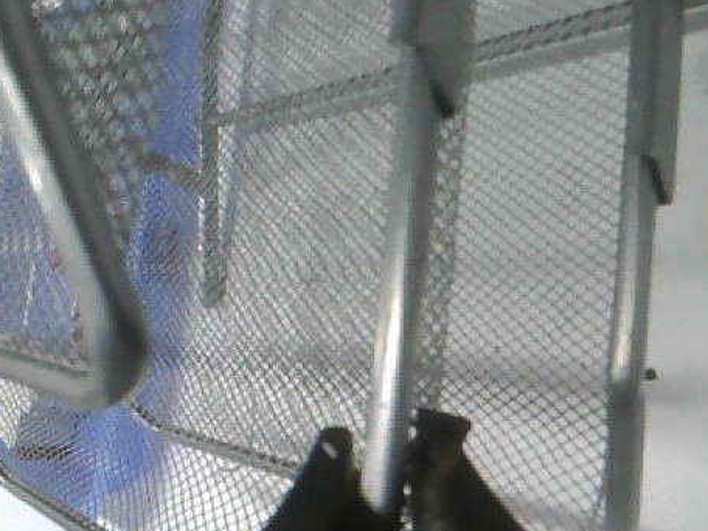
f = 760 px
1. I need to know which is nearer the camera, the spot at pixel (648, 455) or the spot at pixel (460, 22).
The spot at pixel (460, 22)
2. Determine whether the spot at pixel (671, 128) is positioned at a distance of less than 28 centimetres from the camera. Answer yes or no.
Yes
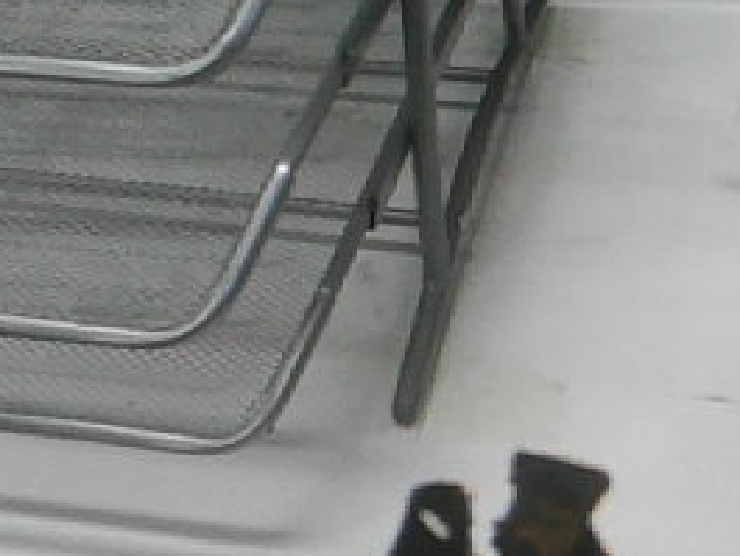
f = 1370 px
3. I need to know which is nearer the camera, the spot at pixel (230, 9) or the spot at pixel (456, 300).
The spot at pixel (230, 9)
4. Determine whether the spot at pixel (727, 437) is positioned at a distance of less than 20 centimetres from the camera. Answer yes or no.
No
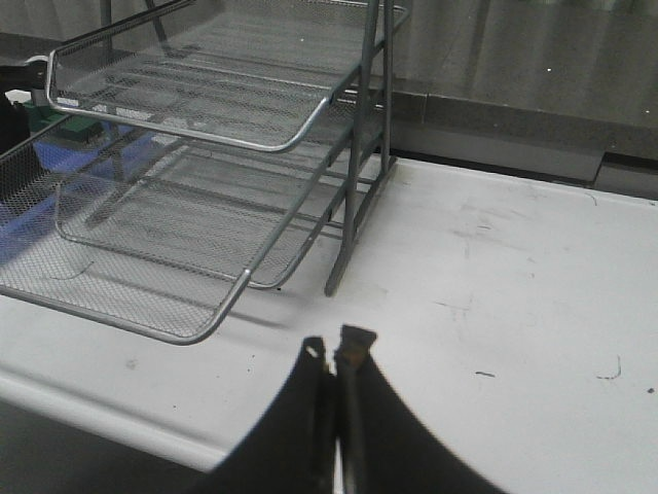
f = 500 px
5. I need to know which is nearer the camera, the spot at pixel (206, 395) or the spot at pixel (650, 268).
The spot at pixel (206, 395)
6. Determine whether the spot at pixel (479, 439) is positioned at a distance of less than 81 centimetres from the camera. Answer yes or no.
Yes
